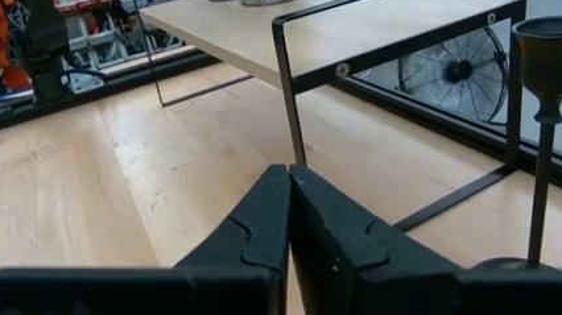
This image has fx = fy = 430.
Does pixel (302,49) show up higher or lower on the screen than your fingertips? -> Higher.
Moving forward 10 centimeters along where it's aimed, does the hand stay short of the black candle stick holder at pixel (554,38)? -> No.
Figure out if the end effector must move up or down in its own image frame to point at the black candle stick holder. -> Up.
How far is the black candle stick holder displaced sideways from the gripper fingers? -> Right by 11.9 centimeters.
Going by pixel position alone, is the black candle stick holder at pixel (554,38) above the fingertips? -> Yes.
